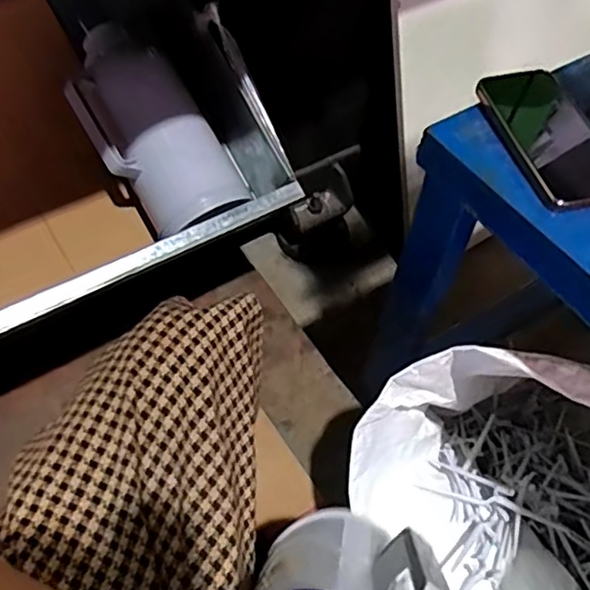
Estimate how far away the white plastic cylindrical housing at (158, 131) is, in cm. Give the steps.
Edges: (87, 33), (208, 218)
Actual span ≈ 34.3 cm
Span in pixels = √((208 - 87)² + (218 - 33)²) = 221 px
Focal length ≈ 610 px
Depth = focal length · actual span / span in pixels = 610 · 34.3 / 221 = 94.7 cm
